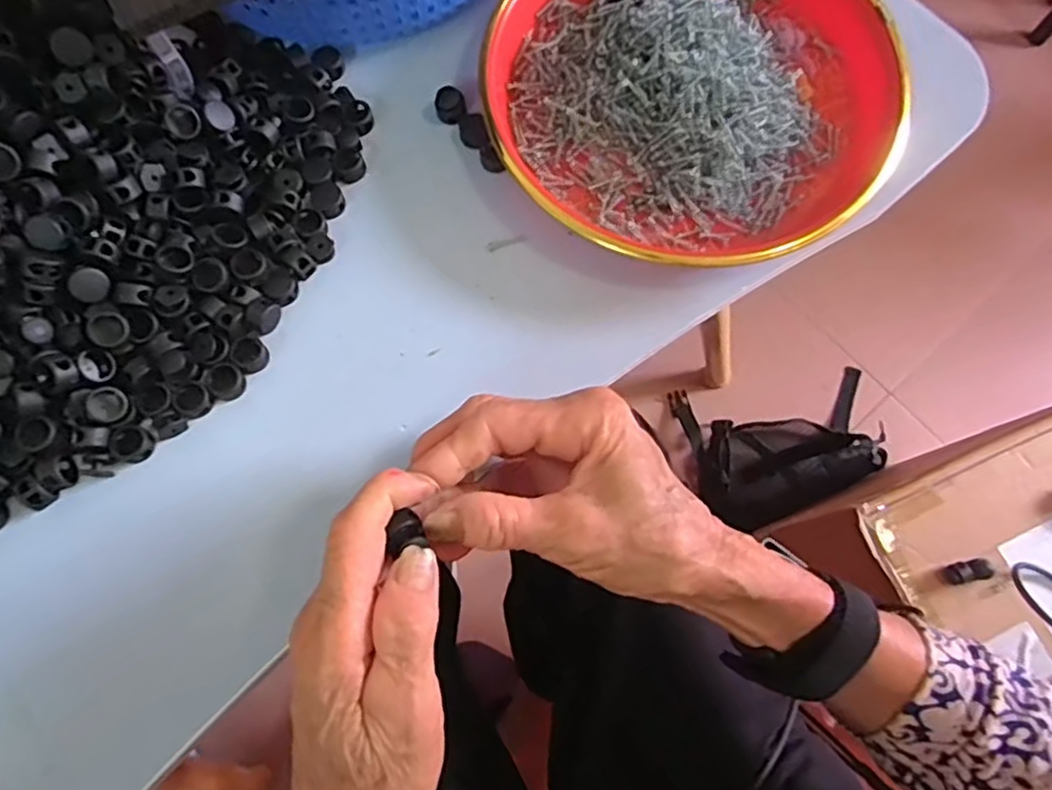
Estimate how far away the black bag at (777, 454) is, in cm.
97.9
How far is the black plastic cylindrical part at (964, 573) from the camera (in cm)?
54.8
